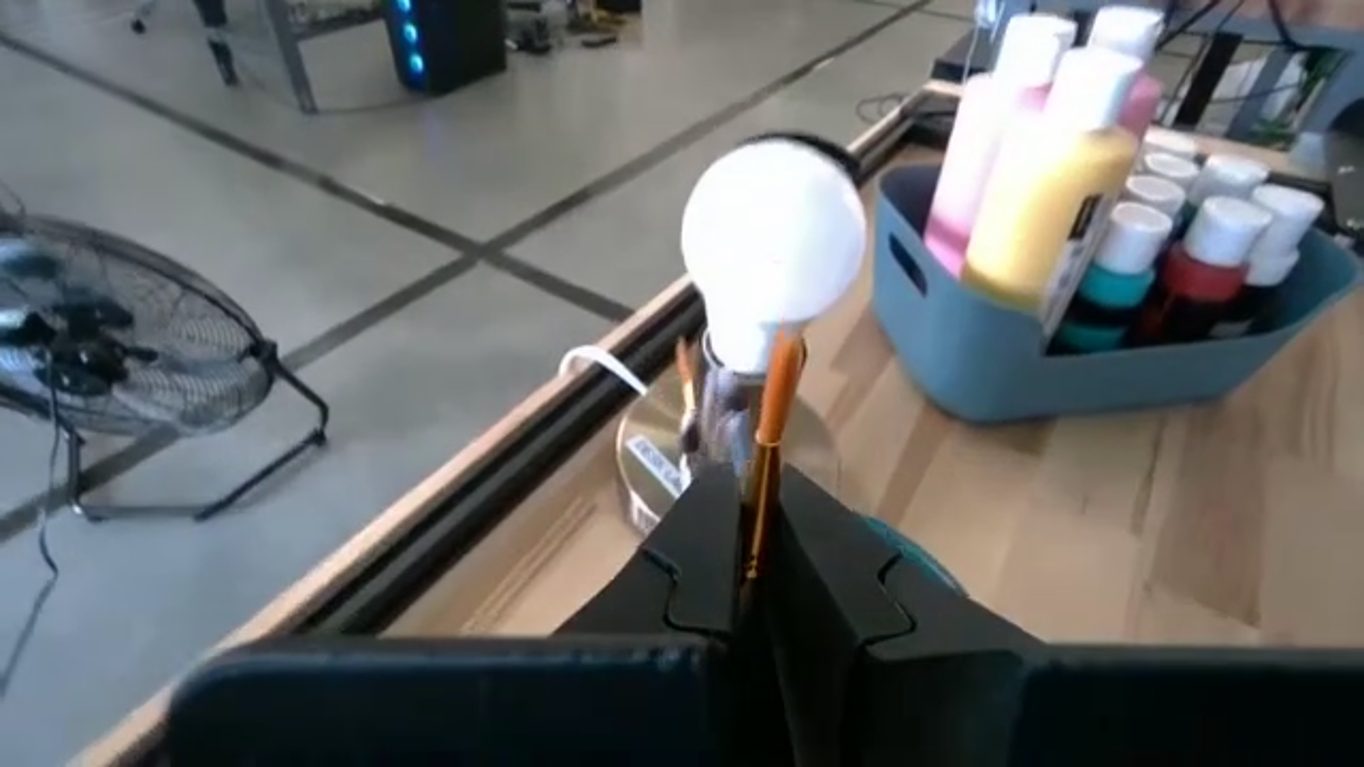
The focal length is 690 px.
the yellow bottle at 1068,152 width estimate: 4.7 centimeters
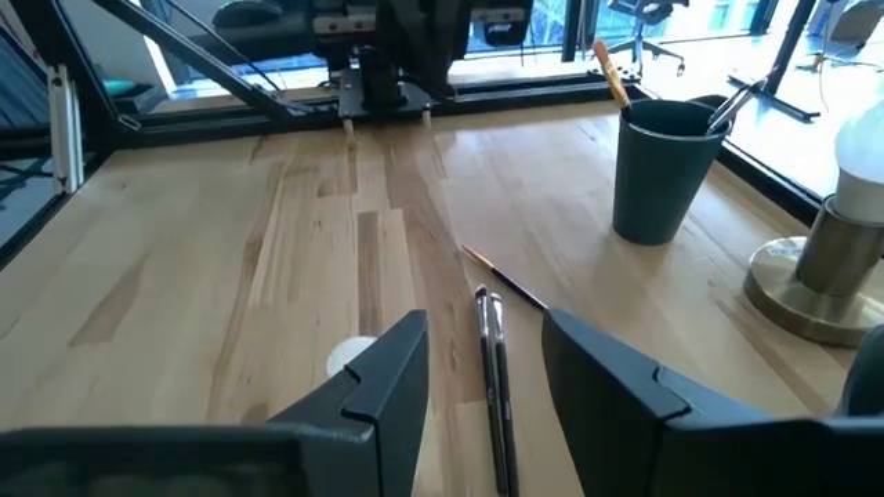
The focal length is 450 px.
the dark cup at 667,151 width estimate: 6.9 centimeters
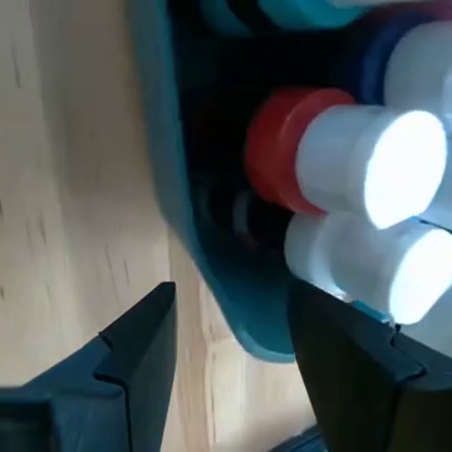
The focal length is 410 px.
the white cap at 373,146 width estimate: 3.2 centimeters
